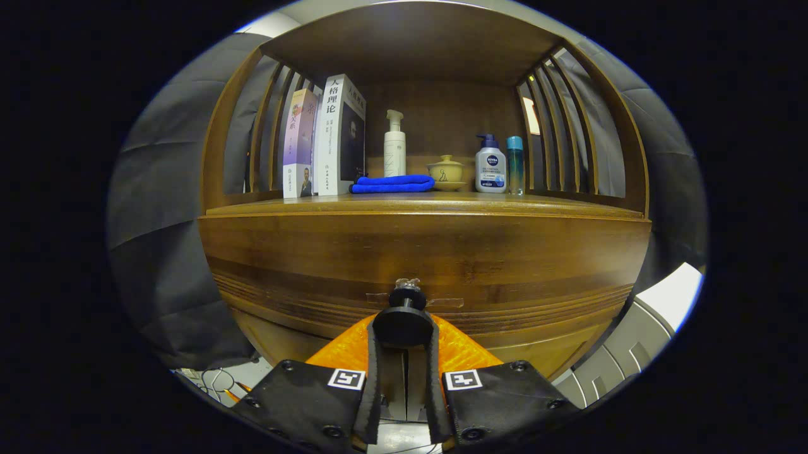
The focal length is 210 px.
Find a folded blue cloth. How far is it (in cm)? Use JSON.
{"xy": [392, 183], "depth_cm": 33.0}
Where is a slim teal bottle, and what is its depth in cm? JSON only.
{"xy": [515, 164], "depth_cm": 36.3}
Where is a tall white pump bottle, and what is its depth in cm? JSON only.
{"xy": [395, 146], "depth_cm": 36.1}
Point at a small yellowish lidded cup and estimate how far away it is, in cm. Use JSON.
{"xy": [445, 171], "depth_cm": 37.5}
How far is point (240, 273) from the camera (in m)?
0.175
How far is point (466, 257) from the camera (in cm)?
14.1
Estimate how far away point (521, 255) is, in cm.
13.6
